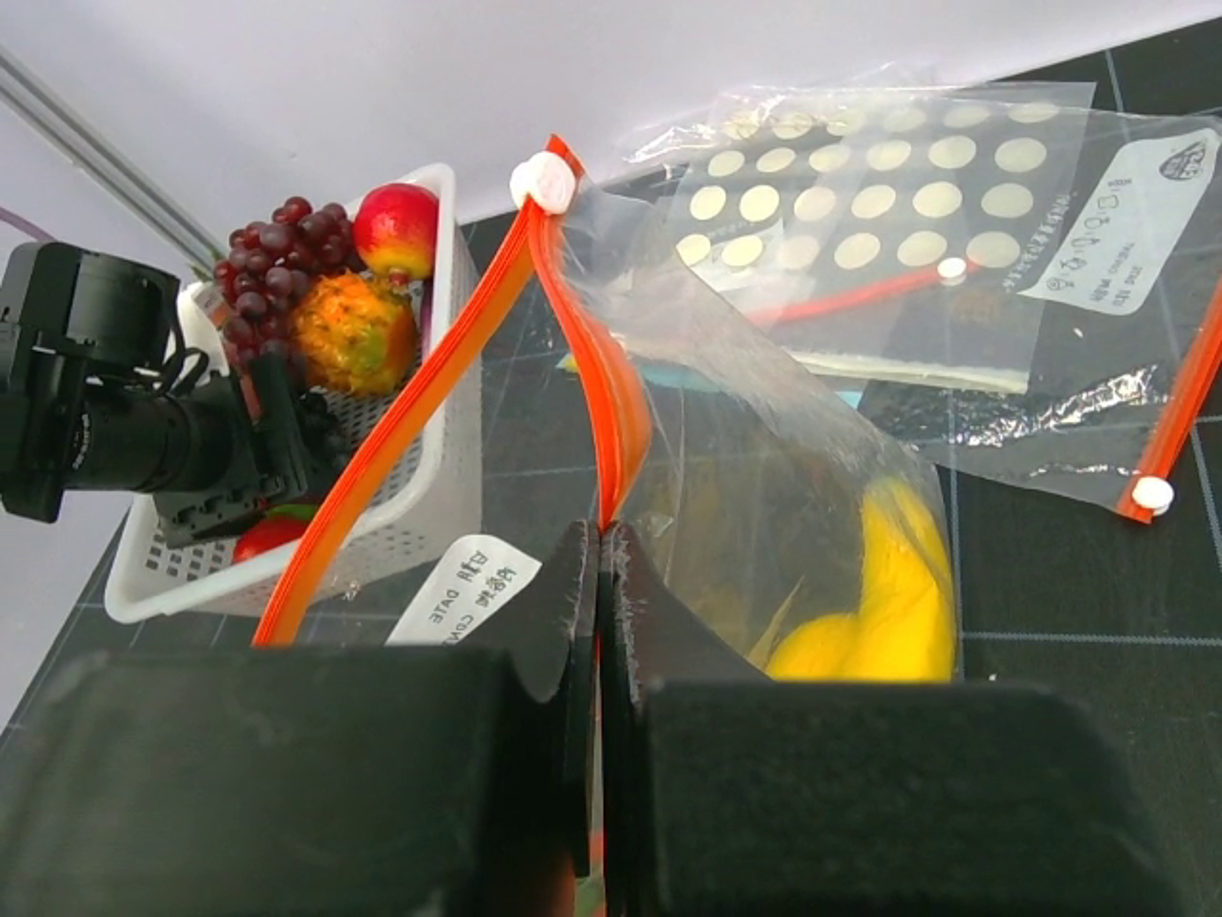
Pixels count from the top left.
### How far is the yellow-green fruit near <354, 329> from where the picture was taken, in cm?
about 55.9 cm

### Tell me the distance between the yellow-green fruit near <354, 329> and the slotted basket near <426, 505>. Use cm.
about 20.9 cm

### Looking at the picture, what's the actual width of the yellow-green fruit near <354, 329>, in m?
about 0.089 m

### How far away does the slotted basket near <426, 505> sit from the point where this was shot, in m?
about 0.415 m

